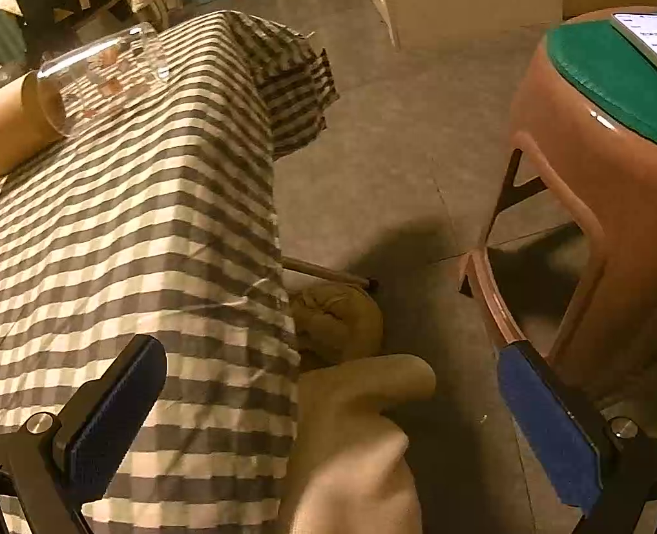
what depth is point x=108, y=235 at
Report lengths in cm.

18.7 cm.

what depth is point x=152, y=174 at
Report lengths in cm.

19.9 cm.

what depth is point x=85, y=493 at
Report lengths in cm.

6.1 cm.

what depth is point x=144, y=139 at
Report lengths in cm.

23.1 cm.

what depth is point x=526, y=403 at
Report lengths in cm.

9.1 cm.

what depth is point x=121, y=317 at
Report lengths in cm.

15.4 cm.

